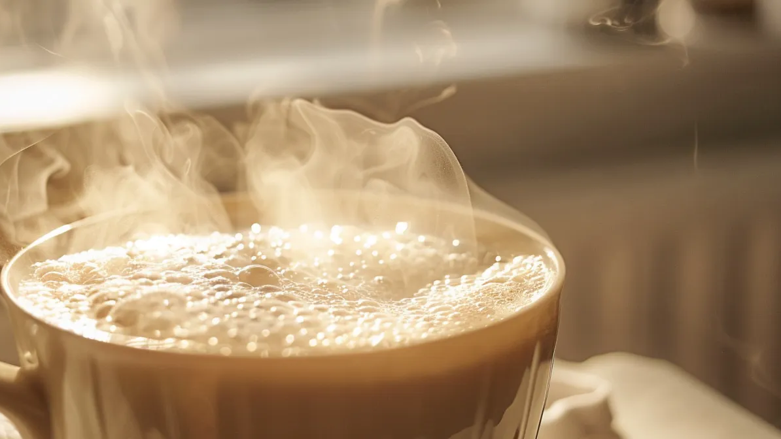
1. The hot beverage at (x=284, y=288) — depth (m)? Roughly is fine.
0.21
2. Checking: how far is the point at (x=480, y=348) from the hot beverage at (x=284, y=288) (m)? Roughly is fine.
0.04
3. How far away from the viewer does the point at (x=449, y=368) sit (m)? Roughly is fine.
0.18
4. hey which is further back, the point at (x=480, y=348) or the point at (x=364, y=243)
point at (x=364, y=243)
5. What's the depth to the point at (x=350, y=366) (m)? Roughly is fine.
0.18
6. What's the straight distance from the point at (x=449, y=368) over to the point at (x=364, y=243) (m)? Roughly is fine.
0.05
